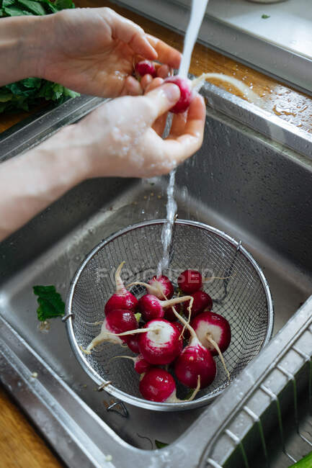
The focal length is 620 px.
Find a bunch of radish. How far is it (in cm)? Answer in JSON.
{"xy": [166, 334], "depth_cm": 62.4}
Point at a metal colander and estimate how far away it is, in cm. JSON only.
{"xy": [141, 267], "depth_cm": 77.2}
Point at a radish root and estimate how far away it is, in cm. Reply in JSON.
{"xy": [219, 353], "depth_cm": 63.1}
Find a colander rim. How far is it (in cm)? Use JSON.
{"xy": [110, 386], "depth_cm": 59.9}
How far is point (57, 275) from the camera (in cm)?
78.0
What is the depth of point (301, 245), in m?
0.75
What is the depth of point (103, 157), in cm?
55.1
